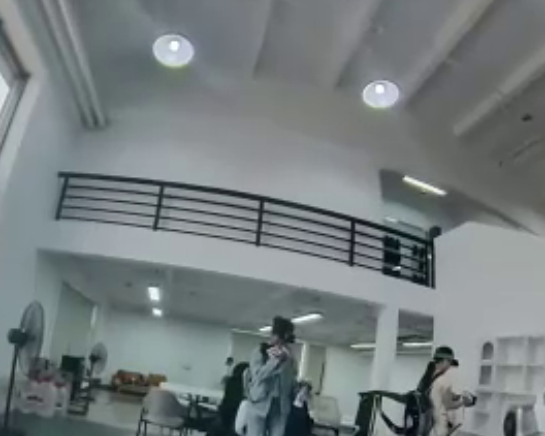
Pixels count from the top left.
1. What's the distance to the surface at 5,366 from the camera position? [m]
Estimated at 2.40 m.
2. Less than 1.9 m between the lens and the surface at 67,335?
Nope.
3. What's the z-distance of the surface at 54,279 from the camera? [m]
The surface at 54,279 sits about 3.90 m away.
